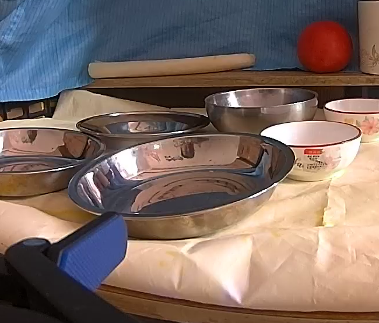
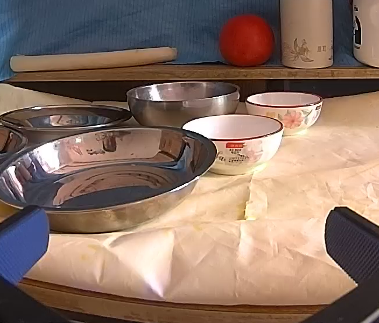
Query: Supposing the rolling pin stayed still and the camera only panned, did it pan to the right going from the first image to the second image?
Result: yes
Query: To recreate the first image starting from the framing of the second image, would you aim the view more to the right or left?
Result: left
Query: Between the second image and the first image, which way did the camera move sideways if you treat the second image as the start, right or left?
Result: left
